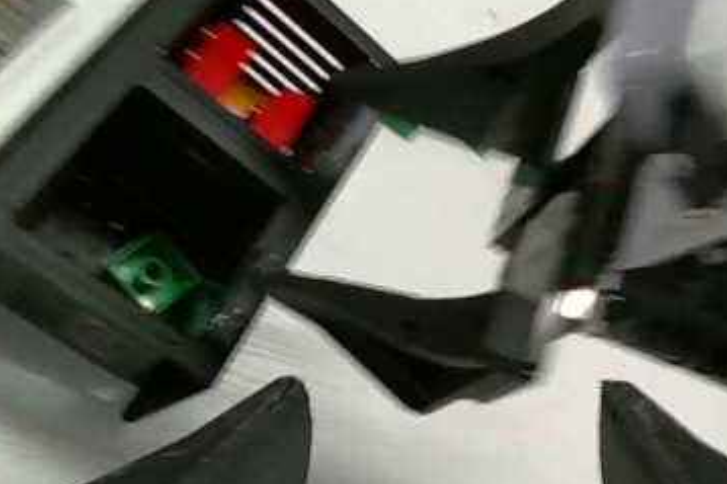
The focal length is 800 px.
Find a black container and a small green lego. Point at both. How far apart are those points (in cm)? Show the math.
Black container: pixel (134, 156), depth: about 35.7 cm
Small green lego: pixel (152, 270), depth: about 39.0 cm
Offset in the image plane: about 5.0 cm
Depth offset = 39.0 - 35.7 = 3.3 cm
Straight-line distance = sqrt(offset in the image plane^2 + depth offset^2) = sqrt(5.0^2 + 3.3^2) = 6.0 cm
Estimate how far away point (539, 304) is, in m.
0.21
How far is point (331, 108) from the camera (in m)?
0.40
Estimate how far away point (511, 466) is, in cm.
54.2
